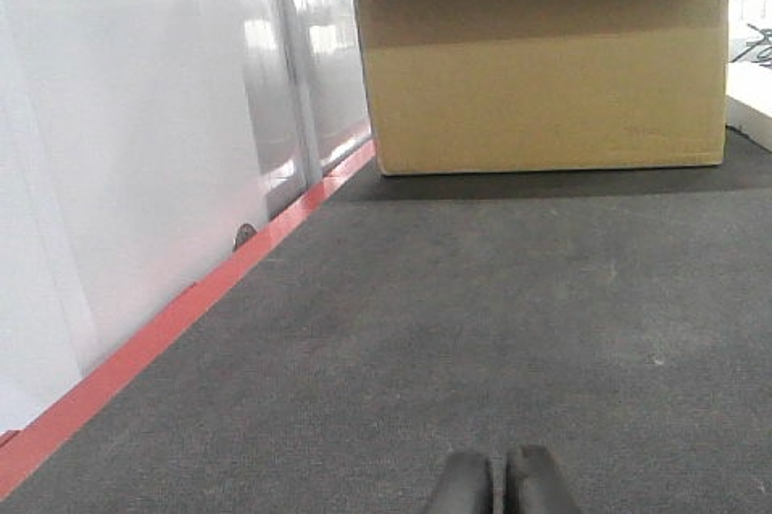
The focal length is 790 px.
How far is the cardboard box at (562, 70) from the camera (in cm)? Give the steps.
Real size ≈ 45.2 cm
Edges: (366, 84), (726, 59)
Apparent size = √((726 - 366)² + (84 - 59)²) = 361 px
Depth = focal length · real size / apparent size = 790 · 45.2 / 361 = 98.9 cm
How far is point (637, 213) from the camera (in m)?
0.854
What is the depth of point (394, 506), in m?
0.411
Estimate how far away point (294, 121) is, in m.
1.110
